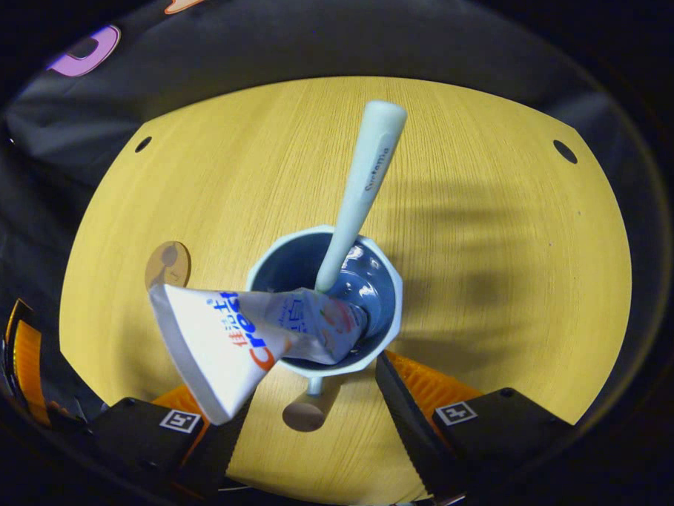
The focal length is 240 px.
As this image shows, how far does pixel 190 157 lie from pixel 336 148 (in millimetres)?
244

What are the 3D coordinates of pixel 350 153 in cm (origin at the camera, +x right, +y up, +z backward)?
(1.8, 13.4, -26.0)

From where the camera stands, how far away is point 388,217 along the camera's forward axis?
227mm

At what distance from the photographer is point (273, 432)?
0.169m

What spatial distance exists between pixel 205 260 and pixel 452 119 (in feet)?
1.290

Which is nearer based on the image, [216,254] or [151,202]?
[216,254]

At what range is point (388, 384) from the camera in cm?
11.3

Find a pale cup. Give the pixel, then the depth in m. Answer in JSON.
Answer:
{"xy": [287, 268], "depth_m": 0.137}

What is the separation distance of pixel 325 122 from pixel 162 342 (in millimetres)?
393

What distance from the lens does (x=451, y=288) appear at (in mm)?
197

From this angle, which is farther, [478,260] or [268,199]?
[268,199]

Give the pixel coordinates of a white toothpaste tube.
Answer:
[230,341]

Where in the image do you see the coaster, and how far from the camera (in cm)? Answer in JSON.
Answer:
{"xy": [169, 264], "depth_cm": 24.0}

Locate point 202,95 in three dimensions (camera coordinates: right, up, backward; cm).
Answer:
(-29.1, 41.3, -35.8)

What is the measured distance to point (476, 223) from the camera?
211 millimetres

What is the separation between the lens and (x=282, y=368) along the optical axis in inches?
7.63

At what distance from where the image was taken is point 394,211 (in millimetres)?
228

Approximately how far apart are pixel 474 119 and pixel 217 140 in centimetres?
40.4

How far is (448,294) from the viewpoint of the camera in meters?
0.196

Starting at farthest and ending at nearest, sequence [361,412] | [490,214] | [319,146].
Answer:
[319,146] > [490,214] > [361,412]

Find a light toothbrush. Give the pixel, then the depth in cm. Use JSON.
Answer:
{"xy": [365, 178], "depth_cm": 8.2}
